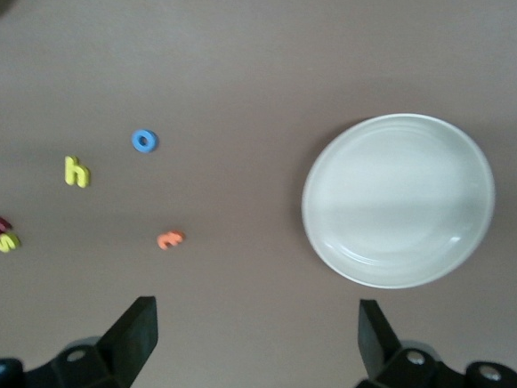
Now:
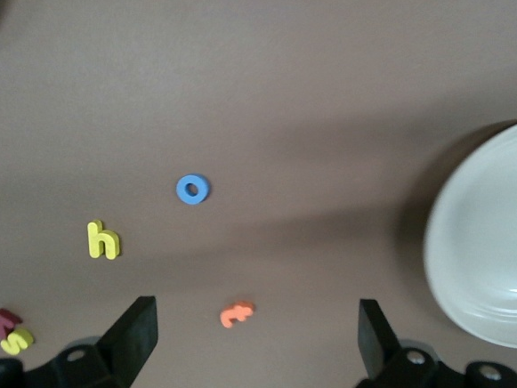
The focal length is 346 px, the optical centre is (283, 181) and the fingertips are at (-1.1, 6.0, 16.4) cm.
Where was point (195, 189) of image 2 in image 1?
[145, 141]
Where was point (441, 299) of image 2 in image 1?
[313, 241]
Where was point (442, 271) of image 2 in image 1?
[315, 220]
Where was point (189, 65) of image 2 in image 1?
[147, 50]
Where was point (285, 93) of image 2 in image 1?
[215, 77]
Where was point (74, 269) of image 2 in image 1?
[53, 192]
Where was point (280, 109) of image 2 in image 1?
[211, 89]
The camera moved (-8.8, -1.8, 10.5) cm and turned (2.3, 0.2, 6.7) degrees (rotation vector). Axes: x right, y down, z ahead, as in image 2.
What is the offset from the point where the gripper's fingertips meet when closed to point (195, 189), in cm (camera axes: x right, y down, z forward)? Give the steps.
Same point in image 1: (145, 141)
Lens distortion: small
Corrected for the turn = (145, 141) rotated by (-2.3, -0.2, -6.7) degrees = (141, 171)
Disparity in x = 141 - 195 = -54 px
Pixels from centre = 141 - 283 = -142 px
Depth = (focal length * move right - pixels from centre * move ahead) / disparity = (346 * (-8.8) - (-142) * 10.5) / (-54) = (-3044.8 - (-1491)) / (-54) = -1553.8 / (-54) = 28.8 cm
Right of the camera = (x - centre x) * depth / focal length = (195 - 283) * 28.8 / 346 = -7.3 cm
Down from the camera = (y - centre y) * depth / focal length = (189 - 181) * 28.8 / 346 = 0.7 cm
Offset = (right, down, depth) - fingertips = (-7.3, 0.7, 28.8) - (-1.1, 6.0, 16.4) = (-6.2, -5.3, 12.4) cm
Is that point where the fingertips would close? no
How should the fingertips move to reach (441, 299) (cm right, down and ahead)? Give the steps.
Same point in image 1: (313, 241)
Lens distortion: small
Corrected for the turn = (313, 241) rotated by (-2.3, -0.2, -6.7) degrees = (320, 251)
Disparity in x = 320 - 441 = -121 px
Pixels from centre = 320 - 283 = 37 px
Depth = (focal length * move right - pixels from centre * move ahead) / disparity = (346 * (-8.8) - 37 * 10.5) / (-121) = (-3044.8 - 388.5) / (-121) = -3433.3 / (-121) = 28.4 cm
Right of the camera ≈ 13.1 cm
Down from the camera ≈ 9.8 cm
Offset = (right, down, depth) - fingertips = (13.1, 9.8, 28.4) - (-1.1, 6.0, 16.4) = (14.2, 3.8, 12.0) cm
Is that point where the fingertips would close? no
